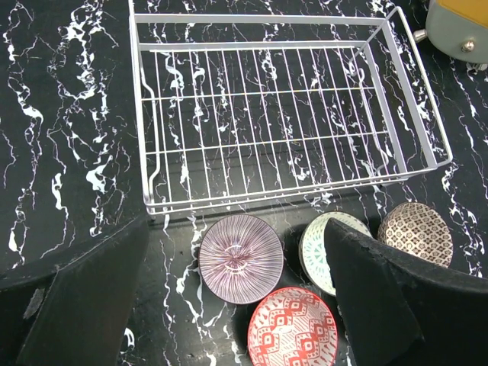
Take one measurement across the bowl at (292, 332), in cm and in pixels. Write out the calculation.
Real span ≈ 11.1 cm
Edges: (249, 326), (335, 326)
Span in the image = 335 − 249 = 86 px
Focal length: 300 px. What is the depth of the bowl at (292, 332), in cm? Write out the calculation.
Depth = focal length × real span / span in the image = 300 × 11.1 / 86 = 38.7 cm
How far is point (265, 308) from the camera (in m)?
0.406
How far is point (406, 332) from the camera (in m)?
0.075
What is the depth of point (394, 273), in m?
0.081
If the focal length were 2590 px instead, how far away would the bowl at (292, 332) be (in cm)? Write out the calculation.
Depth = focal length × real span / span in the image = 2590 × 11.1 / 86 = 334.3 cm
